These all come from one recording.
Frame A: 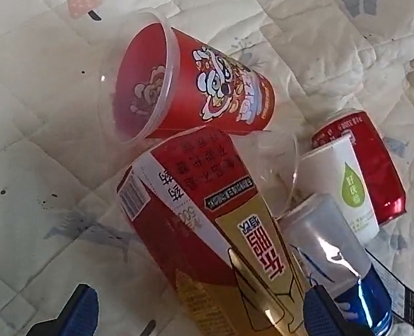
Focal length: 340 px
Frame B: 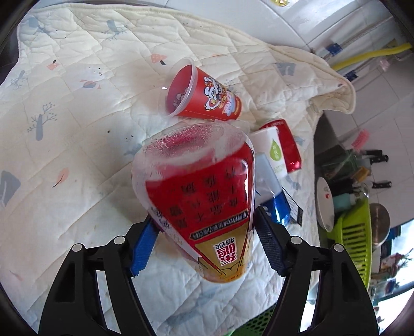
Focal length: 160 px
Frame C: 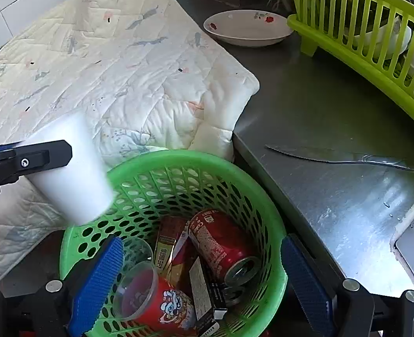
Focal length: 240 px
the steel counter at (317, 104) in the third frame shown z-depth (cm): 30.8
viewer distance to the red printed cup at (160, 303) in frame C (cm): 25.5
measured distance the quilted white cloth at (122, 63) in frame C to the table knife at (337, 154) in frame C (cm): 39.8
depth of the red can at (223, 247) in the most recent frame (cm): 29.0
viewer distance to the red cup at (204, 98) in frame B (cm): 19.0
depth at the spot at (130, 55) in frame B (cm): 20.7
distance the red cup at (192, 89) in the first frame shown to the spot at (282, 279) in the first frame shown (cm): 11.7
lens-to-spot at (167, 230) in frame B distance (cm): 8.9
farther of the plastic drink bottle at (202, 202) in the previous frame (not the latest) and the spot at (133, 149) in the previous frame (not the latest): spot at (133, 149) in the previous frame (not the latest)
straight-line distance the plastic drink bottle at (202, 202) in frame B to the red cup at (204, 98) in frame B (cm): 15.1
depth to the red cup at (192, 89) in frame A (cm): 19.4
